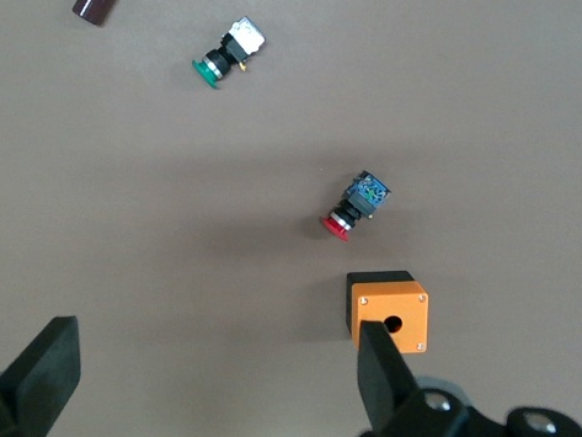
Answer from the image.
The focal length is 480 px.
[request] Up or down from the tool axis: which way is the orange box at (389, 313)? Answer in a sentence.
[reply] Shift down.
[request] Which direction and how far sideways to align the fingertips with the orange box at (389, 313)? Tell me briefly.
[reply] Looks like 16.2 centimetres right.
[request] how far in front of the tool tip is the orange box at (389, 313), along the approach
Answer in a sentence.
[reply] That'd be 33.7 centimetres.
